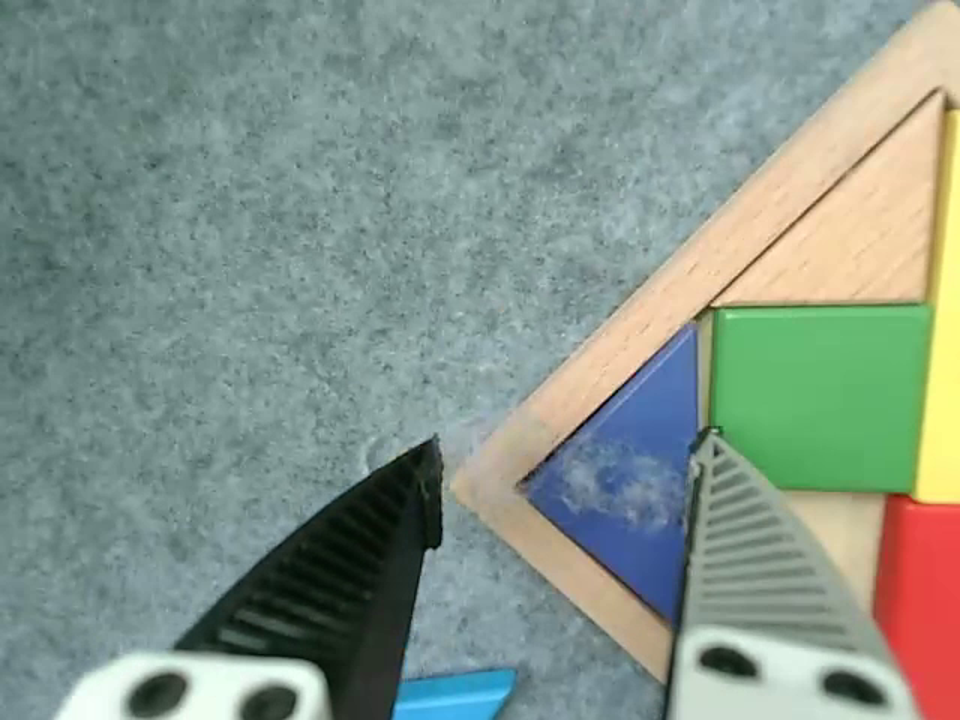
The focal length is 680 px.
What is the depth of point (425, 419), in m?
0.15
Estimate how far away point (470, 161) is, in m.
0.13
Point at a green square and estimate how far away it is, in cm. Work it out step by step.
Location: (818, 386)
Opposite edges: (816, 489), (822, 308)
Span in pixels = √((822 - 816)² + (489 - 308)²) = 181 px
Physical span ≈ 3.4 cm
Distance from the camera = focal length × physical span / span in pixels = 680 × 3.4 / 181 = 12.8 cm
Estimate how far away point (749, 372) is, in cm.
12.3
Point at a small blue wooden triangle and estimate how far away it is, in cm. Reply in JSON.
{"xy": [474, 696], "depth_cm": 15.2}
